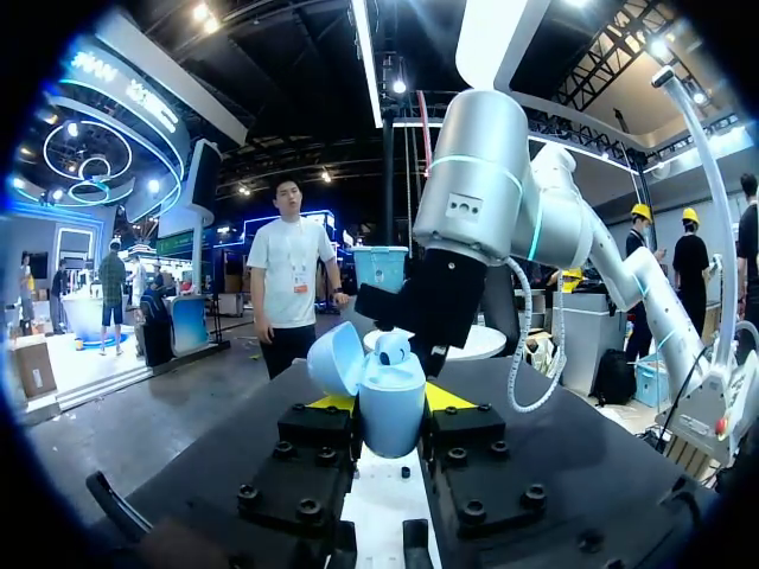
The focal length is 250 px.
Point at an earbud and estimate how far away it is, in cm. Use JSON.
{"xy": [394, 349], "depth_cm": 9.6}
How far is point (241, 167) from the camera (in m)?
5.056
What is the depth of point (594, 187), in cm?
307.4
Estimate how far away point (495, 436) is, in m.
0.069
